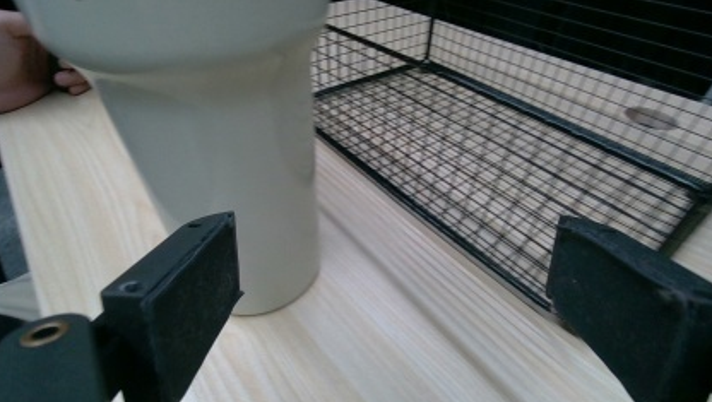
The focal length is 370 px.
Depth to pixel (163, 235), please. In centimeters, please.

Approximately 24.6 centimeters.

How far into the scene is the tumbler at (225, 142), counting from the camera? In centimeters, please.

Roughly 13.0 centimeters.

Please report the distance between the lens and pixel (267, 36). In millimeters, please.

I'd say 110 millimeters.

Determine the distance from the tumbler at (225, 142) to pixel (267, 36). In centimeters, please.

About 4.0 centimeters apart.

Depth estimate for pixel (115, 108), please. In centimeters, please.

Maybe 12.2 centimeters.

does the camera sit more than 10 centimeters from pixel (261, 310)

yes

